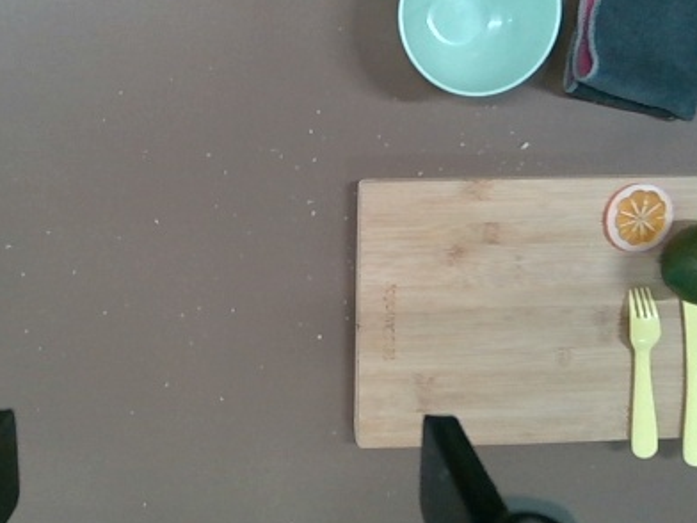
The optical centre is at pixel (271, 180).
**Question:** where is the orange slice relative to the camera? answer as x, y, z in cm, using x right, y down, z forward.
**Answer:** [30.7, 2.6, 56.8]

